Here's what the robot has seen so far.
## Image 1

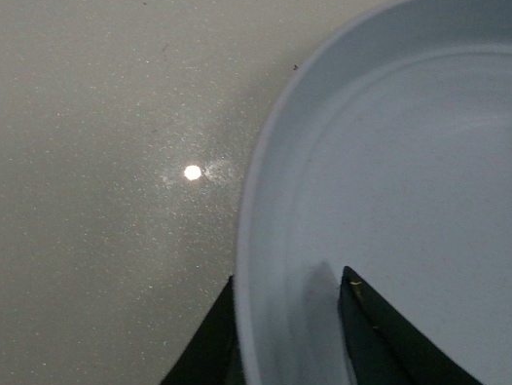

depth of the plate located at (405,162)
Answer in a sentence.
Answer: Seen from the camera, the plate located at (405,162) lies at a depth of 0.12 metres.
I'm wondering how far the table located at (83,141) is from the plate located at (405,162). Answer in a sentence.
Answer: A straight line from the plate located at (405,162) to the table located at (83,141) would be 0.11 metres long.
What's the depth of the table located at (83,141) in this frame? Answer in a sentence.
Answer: From the viewpoint of this photo, the table located at (83,141) is 0.13 metres away.
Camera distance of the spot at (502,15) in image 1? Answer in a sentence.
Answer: The depth of the spot at (502,15) in image 1 is 0.13 metres.
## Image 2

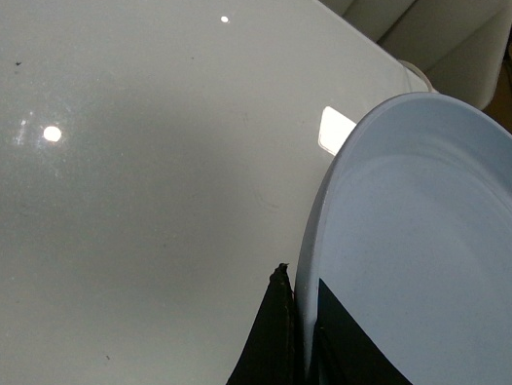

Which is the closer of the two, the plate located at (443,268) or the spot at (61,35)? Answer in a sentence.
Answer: Of the plate located at (443,268) and the spot at (61,35), nearest the camera position is the plate located at (443,268).
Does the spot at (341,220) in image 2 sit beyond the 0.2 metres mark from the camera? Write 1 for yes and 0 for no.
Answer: 0
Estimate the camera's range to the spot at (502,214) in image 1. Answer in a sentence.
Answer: The camera sees the spot at (502,214) in image 1 at a depth of 0.12 metres.
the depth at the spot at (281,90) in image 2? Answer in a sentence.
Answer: The spot at (281,90) in image 2 is at a depth of 0.50 metres.
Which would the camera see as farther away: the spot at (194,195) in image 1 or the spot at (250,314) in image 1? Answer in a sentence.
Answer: Comparing the spot at (194,195) in image 1 with the spot at (250,314) in image 1, the object at greater depth is the spot at (194,195) in image 1.
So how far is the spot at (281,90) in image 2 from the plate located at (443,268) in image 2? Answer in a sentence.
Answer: The plate located at (443,268) in image 2 lies at a distance from the spot at (281,90) in image 2 of about 0.37 metres.
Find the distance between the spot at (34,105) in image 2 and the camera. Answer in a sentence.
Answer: In camera coordinates, the spot at (34,105) in image 2 has a depth of 0.32 metres.
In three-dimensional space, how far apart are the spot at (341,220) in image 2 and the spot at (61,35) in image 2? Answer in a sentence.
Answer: In the real scene, the spot at (341,220) in image 2 and the spot at (61,35) in image 2 are separated by 0.34 metres, point to point.
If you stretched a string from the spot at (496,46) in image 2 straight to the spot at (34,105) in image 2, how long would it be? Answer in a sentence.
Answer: The actual distance between the spot at (496,46) in image 2 and the spot at (34,105) in image 2 is close to 0.83 metres.
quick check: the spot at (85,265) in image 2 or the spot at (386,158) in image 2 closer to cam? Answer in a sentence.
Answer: Of the spot at (85,265) in image 2 and the spot at (386,158) in image 2, the lower depth value goes to the spot at (386,158) in image 2.
